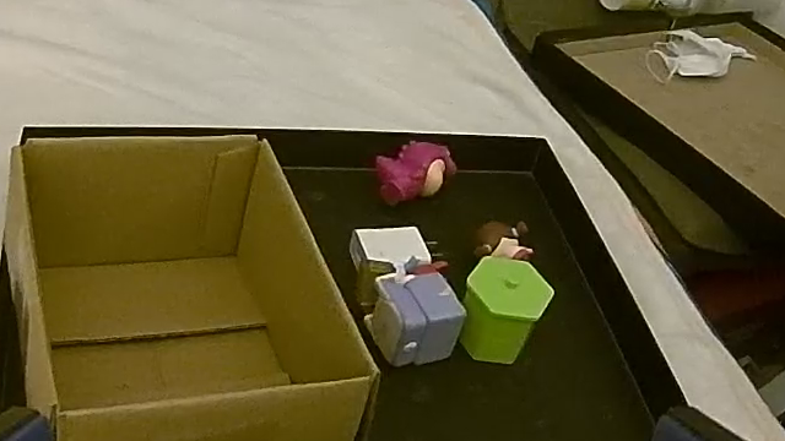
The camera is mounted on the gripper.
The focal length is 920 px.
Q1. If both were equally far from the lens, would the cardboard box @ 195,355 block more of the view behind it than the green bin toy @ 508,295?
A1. yes

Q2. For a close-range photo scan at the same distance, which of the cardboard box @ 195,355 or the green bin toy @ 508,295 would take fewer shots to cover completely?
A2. the green bin toy

